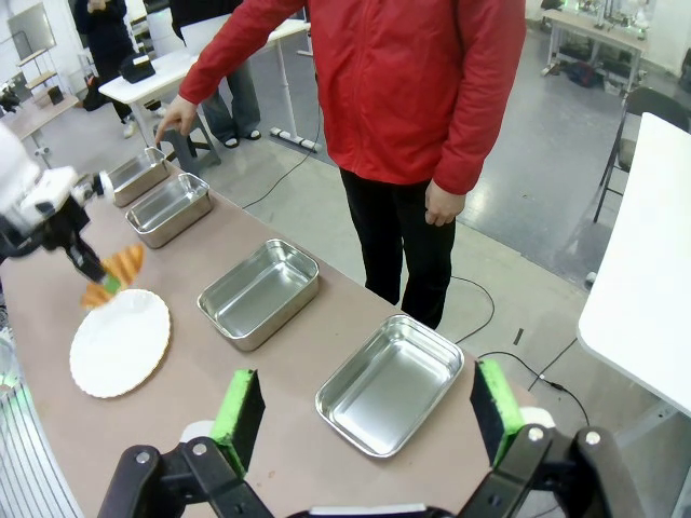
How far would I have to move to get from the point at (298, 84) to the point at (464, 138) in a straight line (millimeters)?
3089

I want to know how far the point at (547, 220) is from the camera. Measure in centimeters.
190.8

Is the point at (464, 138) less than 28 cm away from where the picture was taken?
no

